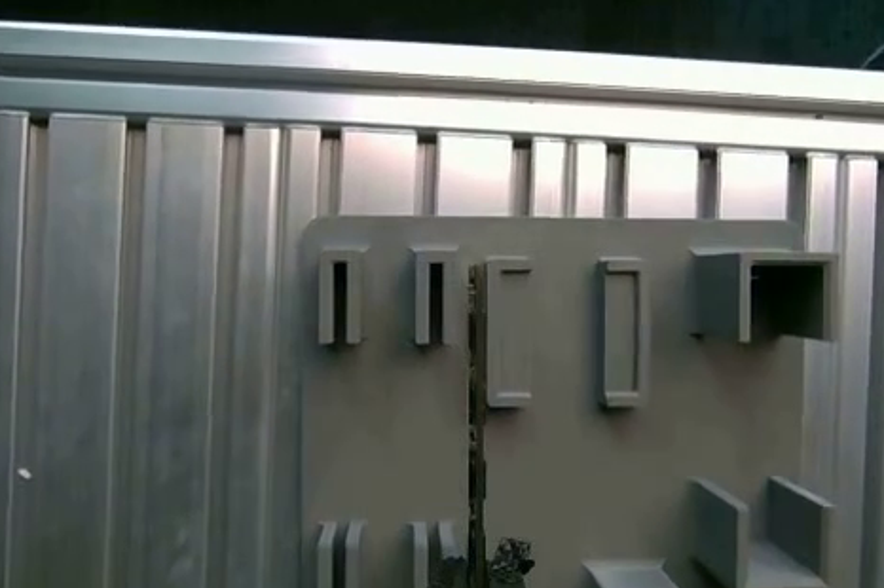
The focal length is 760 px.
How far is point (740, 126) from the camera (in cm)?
31.4
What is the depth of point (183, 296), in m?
0.30
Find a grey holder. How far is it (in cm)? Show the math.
Pixel: (780, 562)
Endpoints: (693, 536), (829, 536)
Span in the image = 829 − 693 = 136 px
Physical span ≈ 5.0 cm
Depth = focal length × physical span / span in the image = 760 × 5.0 / 136 = 27.9 cm
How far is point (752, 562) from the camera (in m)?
0.28
